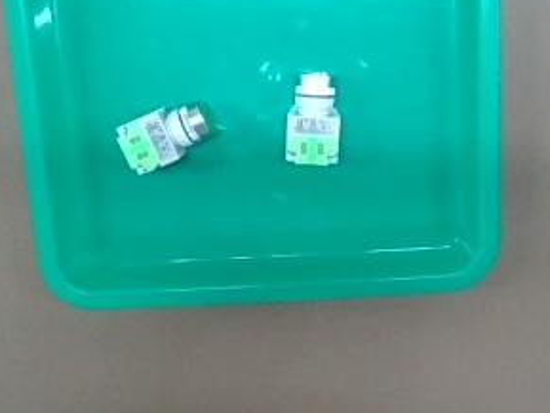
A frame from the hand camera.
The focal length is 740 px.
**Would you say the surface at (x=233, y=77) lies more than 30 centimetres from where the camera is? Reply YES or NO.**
YES

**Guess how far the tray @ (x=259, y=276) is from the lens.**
55.0 centimetres

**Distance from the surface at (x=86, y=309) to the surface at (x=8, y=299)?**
7.5 centimetres

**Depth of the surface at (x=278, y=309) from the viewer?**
57.9 centimetres

